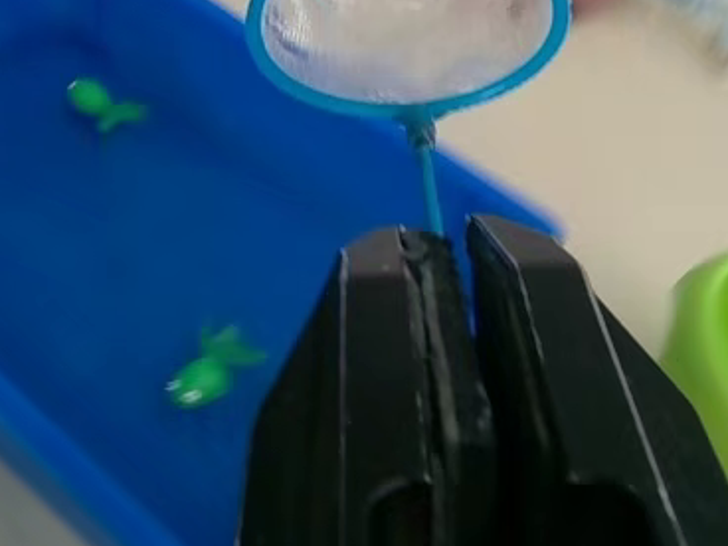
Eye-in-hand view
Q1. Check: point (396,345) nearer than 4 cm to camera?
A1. no

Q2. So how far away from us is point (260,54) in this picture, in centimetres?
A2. 19.9

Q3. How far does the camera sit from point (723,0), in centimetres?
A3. 60.0

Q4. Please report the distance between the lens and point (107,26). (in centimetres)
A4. 38.5

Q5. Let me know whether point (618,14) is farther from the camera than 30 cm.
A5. yes

